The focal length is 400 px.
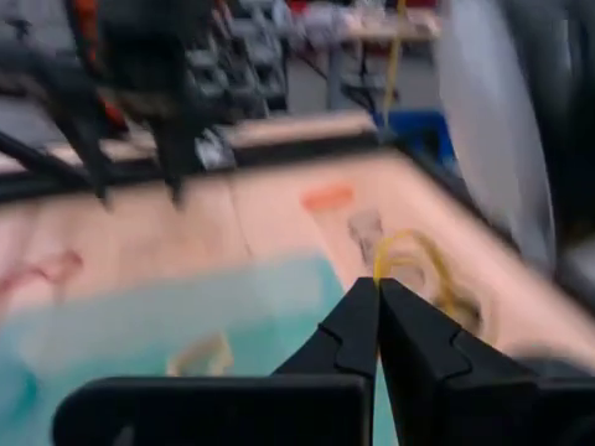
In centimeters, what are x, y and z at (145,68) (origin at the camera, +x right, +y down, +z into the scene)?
(-10.3, -10.6, 28.5)

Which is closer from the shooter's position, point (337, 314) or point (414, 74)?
point (337, 314)

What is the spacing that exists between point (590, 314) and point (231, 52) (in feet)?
6.933

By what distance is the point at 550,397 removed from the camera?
32 millimetres

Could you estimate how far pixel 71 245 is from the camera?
485 mm

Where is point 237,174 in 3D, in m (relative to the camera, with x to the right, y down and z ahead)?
(-0.090, -0.075, 0.627)

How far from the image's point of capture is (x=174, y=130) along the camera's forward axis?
305 mm

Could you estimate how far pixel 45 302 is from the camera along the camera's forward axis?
1.348 ft

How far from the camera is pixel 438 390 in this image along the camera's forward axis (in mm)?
57

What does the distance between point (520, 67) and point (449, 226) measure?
420mm

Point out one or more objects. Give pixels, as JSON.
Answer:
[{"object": "thin yellow band", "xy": [414, 266]}]

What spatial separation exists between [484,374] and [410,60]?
16.288 feet

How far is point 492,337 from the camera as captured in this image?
357mm

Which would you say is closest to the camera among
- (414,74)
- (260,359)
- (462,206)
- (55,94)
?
(55,94)

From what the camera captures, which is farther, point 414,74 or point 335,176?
point 414,74

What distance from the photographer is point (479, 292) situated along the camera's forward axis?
1.330 feet

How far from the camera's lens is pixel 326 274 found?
43.5 centimetres

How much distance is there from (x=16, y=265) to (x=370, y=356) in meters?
0.503
